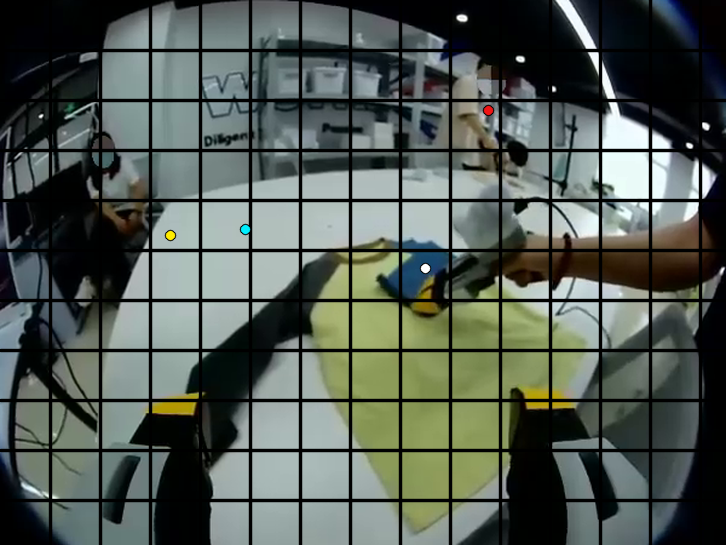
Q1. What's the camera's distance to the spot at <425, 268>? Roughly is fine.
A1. About 0.45 m.

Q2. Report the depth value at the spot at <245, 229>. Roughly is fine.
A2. About 0.56 m.

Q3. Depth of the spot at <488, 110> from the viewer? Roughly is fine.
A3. About 2.84 m.

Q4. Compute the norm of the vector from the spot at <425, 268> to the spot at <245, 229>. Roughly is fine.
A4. About 0.42 m.

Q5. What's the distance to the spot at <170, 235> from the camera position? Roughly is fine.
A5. About 0.54 m.

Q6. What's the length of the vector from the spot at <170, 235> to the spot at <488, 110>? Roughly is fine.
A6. About 3.95 m.

